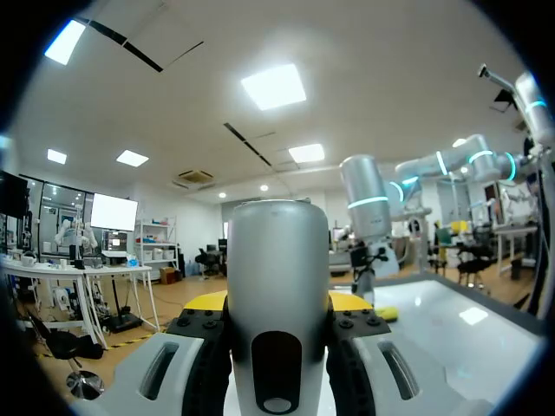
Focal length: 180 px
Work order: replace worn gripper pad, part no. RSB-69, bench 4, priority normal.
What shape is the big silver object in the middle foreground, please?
Roughly cylindrical
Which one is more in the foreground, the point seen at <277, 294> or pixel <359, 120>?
The point seen at <277, 294>
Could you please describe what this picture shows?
It is a wide-angle view from a gripper in a bright workshop or lab, with a silver cylindrical object close to the camera, robot arms, tables, shelves and chairs.
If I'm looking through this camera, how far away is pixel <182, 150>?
2.81 m
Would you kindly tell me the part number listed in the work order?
RSB-69
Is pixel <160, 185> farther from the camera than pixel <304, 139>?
Yes
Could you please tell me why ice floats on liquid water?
Ice floats because water expands as it freezes, making ice less dense than liquid water.
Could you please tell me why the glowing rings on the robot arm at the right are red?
The glowing rings on that arm are actually a blue-green cyan, not red.
